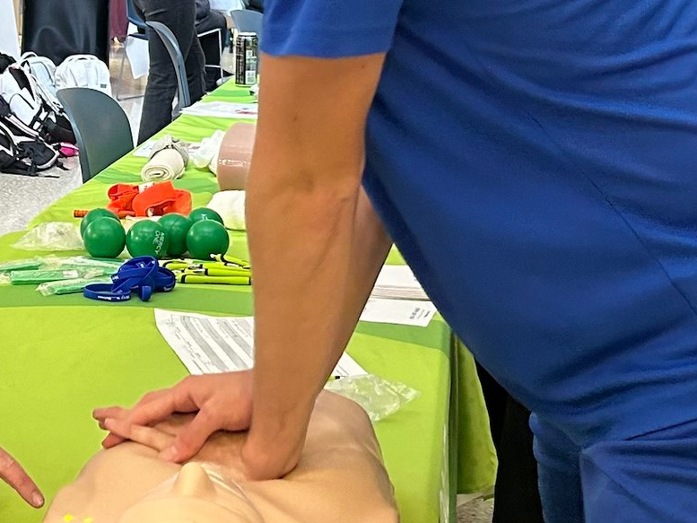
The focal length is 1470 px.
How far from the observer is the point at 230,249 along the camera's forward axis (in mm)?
2561

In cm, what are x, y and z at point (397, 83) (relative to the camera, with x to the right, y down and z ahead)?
(4, -14, 116)

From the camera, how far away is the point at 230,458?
1.37 m

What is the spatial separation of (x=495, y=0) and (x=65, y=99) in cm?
254

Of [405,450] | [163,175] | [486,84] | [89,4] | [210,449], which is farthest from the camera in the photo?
[89,4]

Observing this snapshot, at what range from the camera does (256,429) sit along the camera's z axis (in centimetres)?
133

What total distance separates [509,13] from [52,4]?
27.2 ft

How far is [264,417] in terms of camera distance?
132cm

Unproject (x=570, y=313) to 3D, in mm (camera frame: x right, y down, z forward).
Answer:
(167, 38, 1186)

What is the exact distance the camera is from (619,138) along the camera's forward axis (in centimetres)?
114

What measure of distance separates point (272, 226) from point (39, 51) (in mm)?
8230

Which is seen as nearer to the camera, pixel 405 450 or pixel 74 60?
pixel 405 450

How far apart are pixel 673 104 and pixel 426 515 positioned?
56cm

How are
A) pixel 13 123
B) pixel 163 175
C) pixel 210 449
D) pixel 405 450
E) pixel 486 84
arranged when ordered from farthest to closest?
1. pixel 13 123
2. pixel 163 175
3. pixel 405 450
4. pixel 210 449
5. pixel 486 84

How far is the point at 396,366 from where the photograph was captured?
201 centimetres

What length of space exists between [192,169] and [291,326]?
2.07 meters

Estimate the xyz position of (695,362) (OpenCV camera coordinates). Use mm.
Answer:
(257, 73, 1179)

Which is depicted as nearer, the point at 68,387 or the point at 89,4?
the point at 68,387

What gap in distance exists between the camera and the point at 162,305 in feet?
7.32

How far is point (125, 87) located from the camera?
9.83 metres

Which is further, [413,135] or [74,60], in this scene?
[74,60]

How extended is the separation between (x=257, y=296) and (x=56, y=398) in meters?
0.64

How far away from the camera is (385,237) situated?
1526mm
